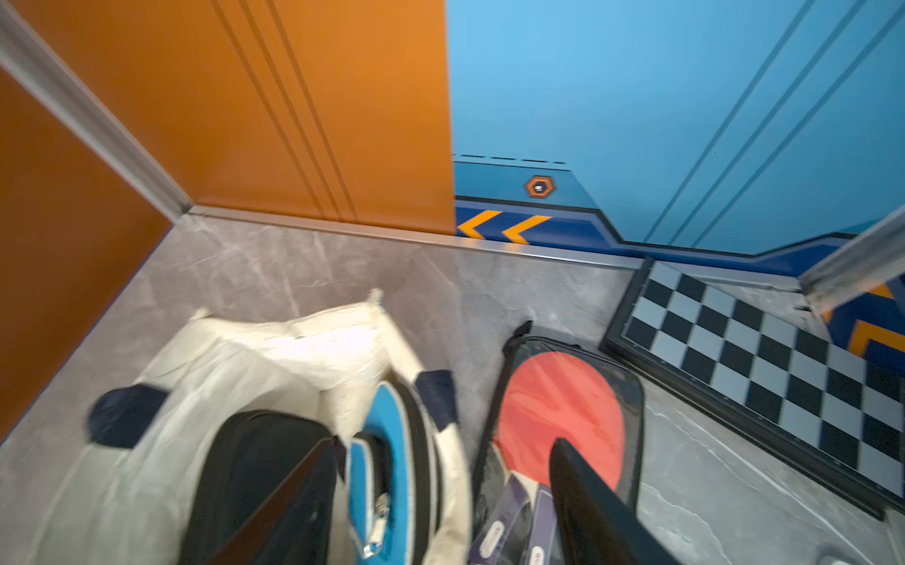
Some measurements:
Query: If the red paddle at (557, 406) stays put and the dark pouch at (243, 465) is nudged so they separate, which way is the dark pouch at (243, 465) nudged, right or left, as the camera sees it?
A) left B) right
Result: A) left
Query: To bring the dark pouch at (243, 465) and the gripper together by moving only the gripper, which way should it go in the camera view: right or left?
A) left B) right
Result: A) left
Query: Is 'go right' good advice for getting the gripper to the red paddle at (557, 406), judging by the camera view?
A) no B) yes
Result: B) yes
